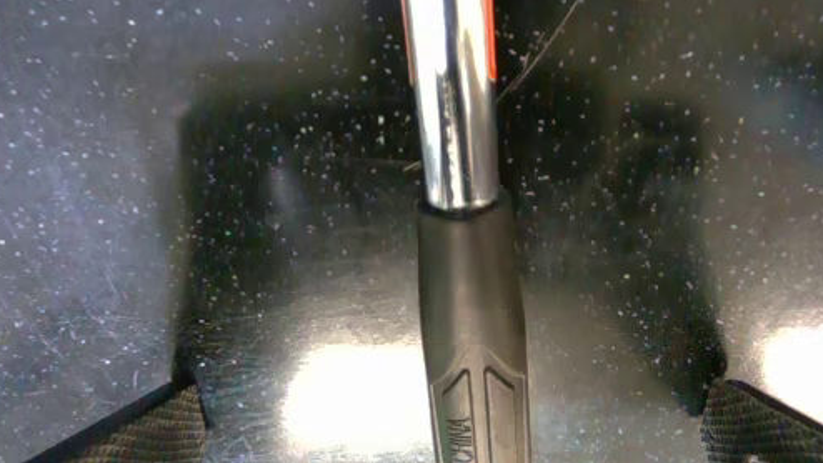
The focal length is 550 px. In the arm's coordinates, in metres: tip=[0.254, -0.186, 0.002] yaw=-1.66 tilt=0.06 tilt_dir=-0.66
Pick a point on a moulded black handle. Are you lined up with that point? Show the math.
Moulded black handle: pixel (473, 353)
Going straight down, the gripper lands at: (456, 390)
Gap right in the image ≈ 0.002 m
Gap up in the image ≈ 0.019 m
Image right, in the arm's axes = (cos(yaw), sin(yaw)) = (cos(-1.66), sin(-1.66)) = (-0.089, -0.996)
Image up, in the arm's axes = (-sin(yaw), cos(yaw)) = (0.996, -0.089)
Move = gap right × image right + gap up × image up = 0.002 × (-0.089, -0.996) + 0.019 × (0.996, -0.089) = (0.019, -0.004) m
New position = tip + move = (0.254, -0.186) + (0.019, -0.004) = (0.273, -0.190) m
Distance to move = √(0.019² + (-0.004)²) = 0.019 m
Lined up (within 0.02 m)? 0.019 < 0.02, so yes
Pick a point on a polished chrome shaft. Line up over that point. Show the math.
Polished chrome shaft: pixel (450, 70)
Going straight down, the gripper lands at: (456, 390)
Gap right in the image ≈ -0.001 m
Gap up in the image ≈ 0.058 m
Image right, in the arm's axes = (cos(yaw), sin(yaw)) = (cos(-1.66), sin(-1.66)) = (-0.089, -0.996)
Image up, in the arm's axes = (-sin(yaw), cos(yaw)) = (0.996, -0.089)
Move = gap right × image right + gap up × image up = -0.001 × (-0.089, -0.996) + 0.058 × (0.996, -0.089) = (0.058, -0.004) m
New position = tip + move = (0.254, -0.186) + (0.058, -0.004) = (0.312, -0.190) m
Distance to move = √(0.058² + (-0.004)²) = 0.058 m
Lined up to begin with (within 0.02 m)? 0.058 ≥ 0.02, so no
